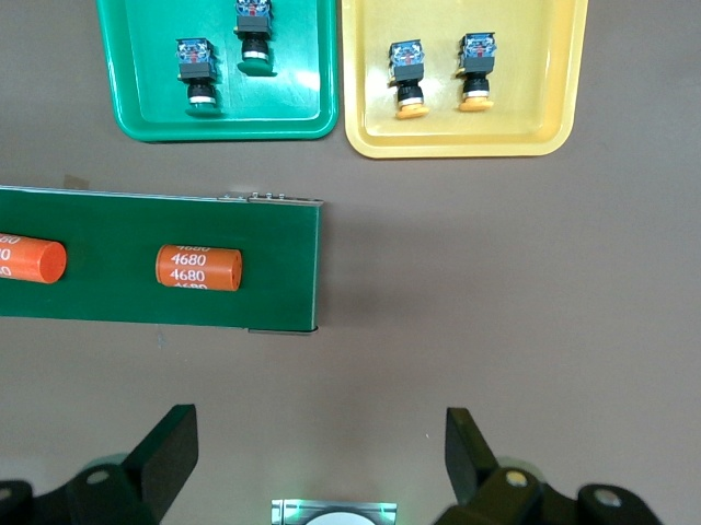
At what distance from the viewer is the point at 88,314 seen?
486 millimetres

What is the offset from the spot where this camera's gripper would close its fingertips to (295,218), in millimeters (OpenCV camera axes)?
(-54, -111, 305)

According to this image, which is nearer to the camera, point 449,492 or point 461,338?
point 461,338

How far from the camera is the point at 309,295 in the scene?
497mm

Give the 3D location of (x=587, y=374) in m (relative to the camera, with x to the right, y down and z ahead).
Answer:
(0.340, 0.160, 0.610)

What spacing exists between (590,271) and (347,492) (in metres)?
0.49

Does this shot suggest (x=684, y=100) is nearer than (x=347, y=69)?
No

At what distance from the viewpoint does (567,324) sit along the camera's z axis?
23.11 inches

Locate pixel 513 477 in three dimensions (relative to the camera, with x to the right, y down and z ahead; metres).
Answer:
(0.039, 0.053, 0.104)

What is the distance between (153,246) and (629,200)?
1.918 feet

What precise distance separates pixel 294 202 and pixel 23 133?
34.1 cm

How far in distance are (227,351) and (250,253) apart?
0.597 ft

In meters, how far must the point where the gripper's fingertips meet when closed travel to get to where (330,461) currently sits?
0.54

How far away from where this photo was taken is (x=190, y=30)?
474 millimetres

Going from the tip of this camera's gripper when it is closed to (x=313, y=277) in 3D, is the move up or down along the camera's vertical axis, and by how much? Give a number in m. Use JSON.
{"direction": "up", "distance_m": 0.045}

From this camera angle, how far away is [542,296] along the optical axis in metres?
0.57

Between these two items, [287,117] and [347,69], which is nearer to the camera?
[347,69]

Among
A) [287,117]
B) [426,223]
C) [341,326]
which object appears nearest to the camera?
[287,117]

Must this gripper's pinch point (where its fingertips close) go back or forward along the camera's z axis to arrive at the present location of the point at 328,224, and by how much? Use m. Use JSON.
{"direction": "forward", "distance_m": 0.376}

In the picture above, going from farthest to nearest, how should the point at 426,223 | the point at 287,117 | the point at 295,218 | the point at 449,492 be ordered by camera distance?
the point at 449,492, the point at 426,223, the point at 287,117, the point at 295,218

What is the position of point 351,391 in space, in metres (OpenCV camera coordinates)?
(-0.003, 0.182, 0.608)

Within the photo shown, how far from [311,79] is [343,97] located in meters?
0.04

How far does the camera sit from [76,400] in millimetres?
601

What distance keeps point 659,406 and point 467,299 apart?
352 millimetres

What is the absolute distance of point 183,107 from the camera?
0.50 m

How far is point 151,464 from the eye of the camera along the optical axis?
0.12 metres

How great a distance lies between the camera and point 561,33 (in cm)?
47.3
